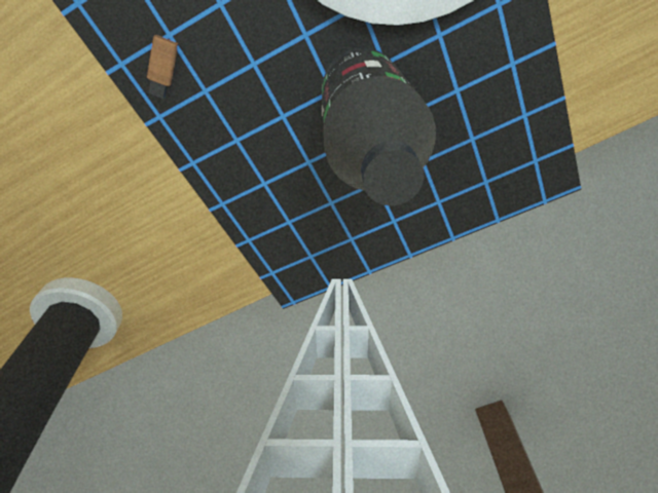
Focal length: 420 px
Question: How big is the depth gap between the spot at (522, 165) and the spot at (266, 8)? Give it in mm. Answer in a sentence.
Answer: The offset in depth of the spot at (522, 165) relative to the spot at (266, 8) is 77 millimetres.

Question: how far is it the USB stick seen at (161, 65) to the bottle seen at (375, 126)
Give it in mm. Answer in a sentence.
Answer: The bottle seen at (375, 126) lies at a distance from the USB stick seen at (161, 65) of about 210 millimetres.

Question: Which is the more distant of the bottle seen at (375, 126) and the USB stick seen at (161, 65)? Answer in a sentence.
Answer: Between the bottle seen at (375, 126) and the USB stick seen at (161, 65), the greater distance from the camera belongs to the USB stick.

